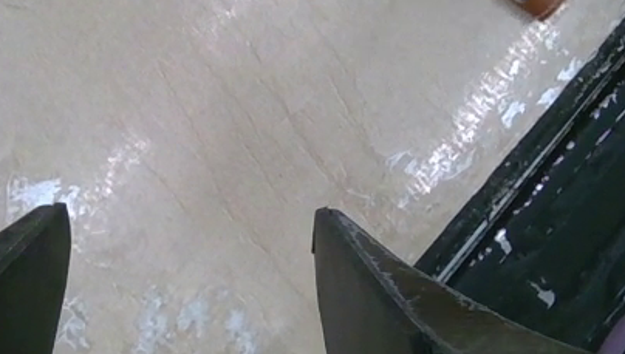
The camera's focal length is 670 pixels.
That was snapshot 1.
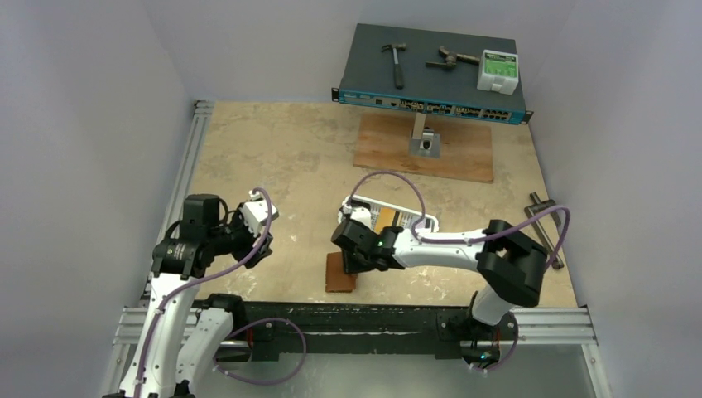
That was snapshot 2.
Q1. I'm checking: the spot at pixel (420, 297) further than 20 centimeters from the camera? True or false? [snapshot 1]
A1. false

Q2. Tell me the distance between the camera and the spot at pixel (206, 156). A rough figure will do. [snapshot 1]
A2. Roughly 30 centimeters from the viewpoint.

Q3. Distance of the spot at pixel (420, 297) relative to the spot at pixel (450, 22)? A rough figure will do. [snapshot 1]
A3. They're about 23 centimeters apart.

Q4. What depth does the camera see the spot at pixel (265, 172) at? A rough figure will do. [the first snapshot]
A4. 30 centimeters or so.

